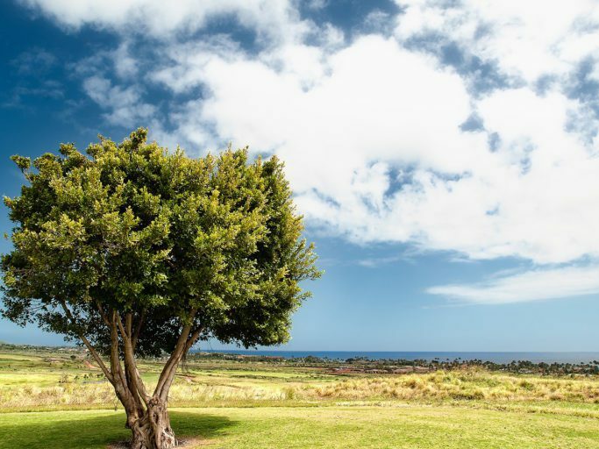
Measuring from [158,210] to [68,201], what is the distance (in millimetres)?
2900

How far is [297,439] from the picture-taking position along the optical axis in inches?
620

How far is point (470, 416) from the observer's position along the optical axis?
21.1 metres

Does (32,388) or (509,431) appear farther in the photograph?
(32,388)

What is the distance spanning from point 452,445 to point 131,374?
11850 mm

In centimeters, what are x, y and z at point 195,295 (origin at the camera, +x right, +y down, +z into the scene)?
(-375, 252, 1561)

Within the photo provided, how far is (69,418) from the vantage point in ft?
74.1

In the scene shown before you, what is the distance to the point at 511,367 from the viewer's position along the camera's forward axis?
80.0 m

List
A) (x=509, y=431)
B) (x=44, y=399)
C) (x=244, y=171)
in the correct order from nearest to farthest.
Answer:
(x=509, y=431) < (x=244, y=171) < (x=44, y=399)

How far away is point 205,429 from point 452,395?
23.7 m

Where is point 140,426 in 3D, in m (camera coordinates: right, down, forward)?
(-6.11, 7.76, 16.75)

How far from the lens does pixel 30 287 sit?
14944 mm

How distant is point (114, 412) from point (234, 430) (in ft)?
36.5

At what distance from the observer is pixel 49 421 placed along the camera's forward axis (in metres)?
21.4

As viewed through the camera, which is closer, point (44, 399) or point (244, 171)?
point (244, 171)

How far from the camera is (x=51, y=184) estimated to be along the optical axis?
15196 millimetres

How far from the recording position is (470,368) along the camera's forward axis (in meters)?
46.5

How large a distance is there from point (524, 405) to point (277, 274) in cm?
2058

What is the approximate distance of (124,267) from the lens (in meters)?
14.8

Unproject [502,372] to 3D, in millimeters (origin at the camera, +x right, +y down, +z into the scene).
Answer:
(30035, 21911, 65502)

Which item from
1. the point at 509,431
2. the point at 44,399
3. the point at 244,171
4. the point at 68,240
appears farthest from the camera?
the point at 44,399

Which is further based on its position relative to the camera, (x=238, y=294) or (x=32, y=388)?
(x=32, y=388)

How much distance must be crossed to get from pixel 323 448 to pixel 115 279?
877 centimetres
